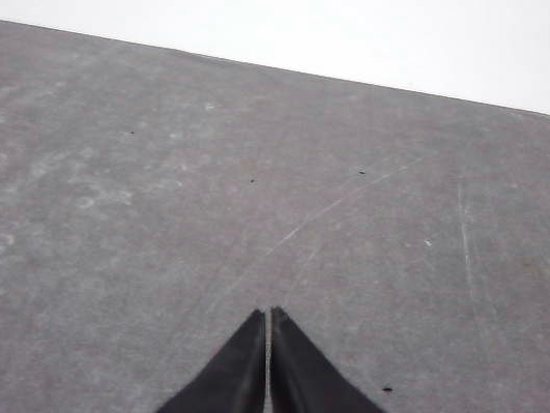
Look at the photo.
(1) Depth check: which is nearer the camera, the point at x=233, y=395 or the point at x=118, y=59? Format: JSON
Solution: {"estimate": "point at x=233, y=395"}
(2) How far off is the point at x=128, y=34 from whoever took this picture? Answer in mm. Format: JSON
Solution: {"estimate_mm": 693}
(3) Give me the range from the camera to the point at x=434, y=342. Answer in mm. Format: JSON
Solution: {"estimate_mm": 285}
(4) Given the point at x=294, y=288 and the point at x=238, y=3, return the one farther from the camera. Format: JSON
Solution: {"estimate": "point at x=238, y=3"}
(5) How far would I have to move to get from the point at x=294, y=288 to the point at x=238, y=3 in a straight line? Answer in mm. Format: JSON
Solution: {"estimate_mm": 496}
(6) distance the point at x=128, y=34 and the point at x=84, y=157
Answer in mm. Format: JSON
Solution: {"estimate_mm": 364}
